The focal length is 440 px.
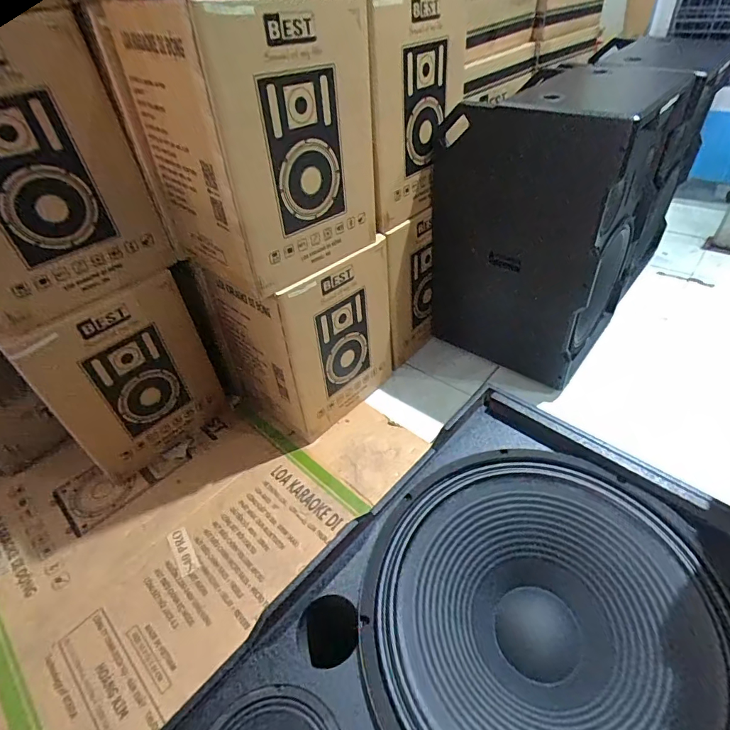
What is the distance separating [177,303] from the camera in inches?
48.47

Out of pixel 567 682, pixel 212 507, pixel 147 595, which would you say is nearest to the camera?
pixel 567 682

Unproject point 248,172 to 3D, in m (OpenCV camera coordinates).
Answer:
(-0.215, -0.360, 0.822)

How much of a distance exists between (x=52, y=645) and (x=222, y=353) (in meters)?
0.790

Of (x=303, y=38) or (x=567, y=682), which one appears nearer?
(x=567, y=682)

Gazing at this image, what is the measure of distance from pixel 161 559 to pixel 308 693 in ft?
2.643

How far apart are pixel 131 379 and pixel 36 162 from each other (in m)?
0.538

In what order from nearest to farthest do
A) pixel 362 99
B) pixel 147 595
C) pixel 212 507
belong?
pixel 362 99 < pixel 147 595 < pixel 212 507

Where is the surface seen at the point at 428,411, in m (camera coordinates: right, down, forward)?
(0.219, 0.154, 1.475)

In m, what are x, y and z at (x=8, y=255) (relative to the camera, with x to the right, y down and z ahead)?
(-0.707, -0.219, 0.913)

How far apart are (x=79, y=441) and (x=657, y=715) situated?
1.293 m

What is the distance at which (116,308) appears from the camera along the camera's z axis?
109.2cm

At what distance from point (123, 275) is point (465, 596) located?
1006 millimetres

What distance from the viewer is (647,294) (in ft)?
6.069

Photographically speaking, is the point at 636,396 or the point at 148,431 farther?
the point at 636,396

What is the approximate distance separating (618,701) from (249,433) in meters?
1.159

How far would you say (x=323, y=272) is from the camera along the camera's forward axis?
1.099 meters

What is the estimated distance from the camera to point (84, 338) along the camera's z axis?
1.068m

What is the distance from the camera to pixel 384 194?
1175mm

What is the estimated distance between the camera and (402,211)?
125.2 centimetres

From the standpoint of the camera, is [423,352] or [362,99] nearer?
[362,99]

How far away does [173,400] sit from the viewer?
1338mm

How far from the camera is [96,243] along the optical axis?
100.3 centimetres
